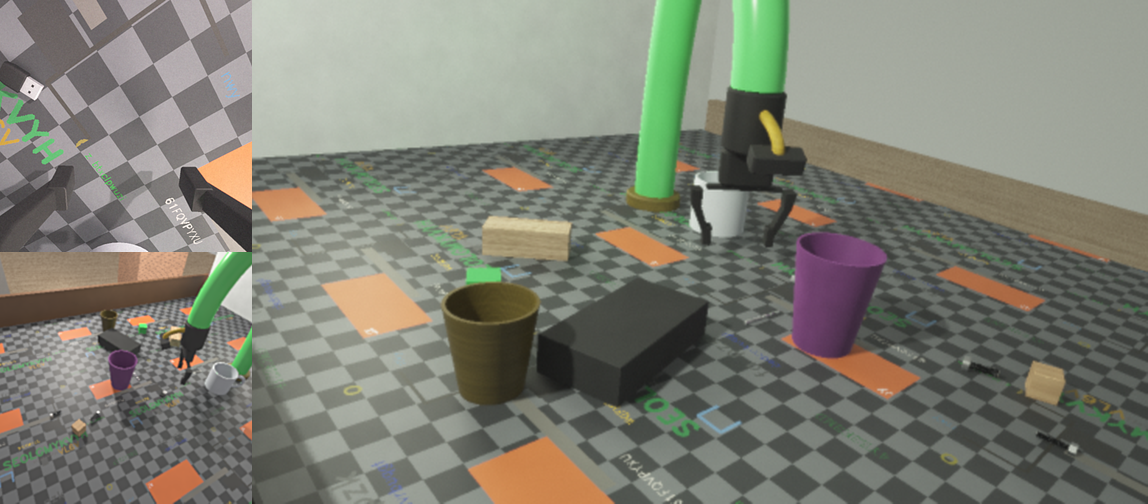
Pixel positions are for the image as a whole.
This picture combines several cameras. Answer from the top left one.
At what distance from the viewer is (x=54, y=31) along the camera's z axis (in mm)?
137

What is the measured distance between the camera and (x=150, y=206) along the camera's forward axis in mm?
191

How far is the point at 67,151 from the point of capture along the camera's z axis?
16.9 cm

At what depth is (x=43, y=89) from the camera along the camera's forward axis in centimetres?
15.0

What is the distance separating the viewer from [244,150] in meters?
0.174

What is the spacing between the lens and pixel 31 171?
0.574 ft

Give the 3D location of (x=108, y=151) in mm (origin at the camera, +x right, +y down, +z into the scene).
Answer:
(-15, 22, 170)

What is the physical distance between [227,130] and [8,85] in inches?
6.60

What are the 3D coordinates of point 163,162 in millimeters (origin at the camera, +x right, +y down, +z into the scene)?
(31, 31, 175)

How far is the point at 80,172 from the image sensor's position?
0.579ft

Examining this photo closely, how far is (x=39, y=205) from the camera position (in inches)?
4.18

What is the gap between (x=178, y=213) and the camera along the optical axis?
195mm

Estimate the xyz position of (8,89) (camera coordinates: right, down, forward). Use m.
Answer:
(-0.088, -0.027, 0.149)

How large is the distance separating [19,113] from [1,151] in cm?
3.9

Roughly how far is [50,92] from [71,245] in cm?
15.7

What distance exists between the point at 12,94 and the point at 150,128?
108 millimetres

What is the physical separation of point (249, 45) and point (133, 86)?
3.24 inches
